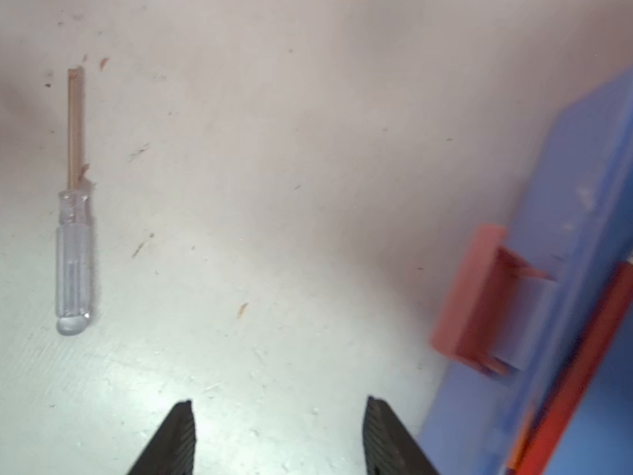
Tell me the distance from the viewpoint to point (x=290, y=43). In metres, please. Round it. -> 0.22 m
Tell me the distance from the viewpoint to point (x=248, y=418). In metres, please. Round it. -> 0.21 m
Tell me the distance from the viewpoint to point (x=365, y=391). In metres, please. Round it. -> 0.21 m
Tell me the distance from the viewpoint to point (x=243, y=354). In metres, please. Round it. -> 0.21 m
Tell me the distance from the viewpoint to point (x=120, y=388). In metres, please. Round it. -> 0.21 m
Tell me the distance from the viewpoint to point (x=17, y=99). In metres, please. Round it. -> 0.21 m
